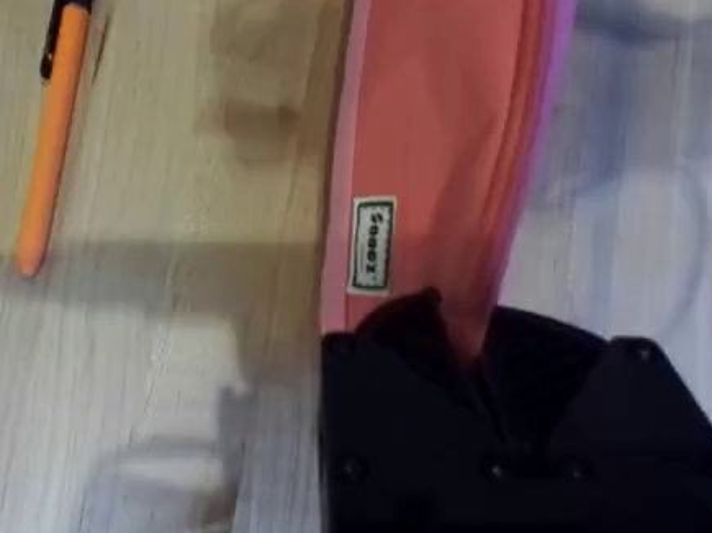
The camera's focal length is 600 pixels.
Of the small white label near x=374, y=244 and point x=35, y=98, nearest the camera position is the small white label near x=374, y=244.
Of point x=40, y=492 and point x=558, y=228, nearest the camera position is point x=40, y=492.
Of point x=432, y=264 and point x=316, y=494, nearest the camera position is point x=432, y=264.
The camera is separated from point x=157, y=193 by 0.250 meters.
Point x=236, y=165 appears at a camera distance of 0.260 meters.
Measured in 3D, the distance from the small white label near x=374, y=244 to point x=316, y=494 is 0.118 meters.
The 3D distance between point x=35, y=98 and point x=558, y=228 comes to 0.242 meters.
